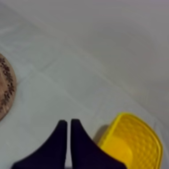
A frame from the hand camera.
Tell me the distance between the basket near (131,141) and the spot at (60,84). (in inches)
~10.8 inches.
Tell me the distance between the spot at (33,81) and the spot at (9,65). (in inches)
~3.4 inches.
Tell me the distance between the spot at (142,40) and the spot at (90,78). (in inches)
~8.9 inches.
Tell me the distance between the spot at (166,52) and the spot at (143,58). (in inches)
~3.6 inches.
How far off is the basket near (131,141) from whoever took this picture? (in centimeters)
~48.8 centimeters.
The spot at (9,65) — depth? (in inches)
~17.6 inches.
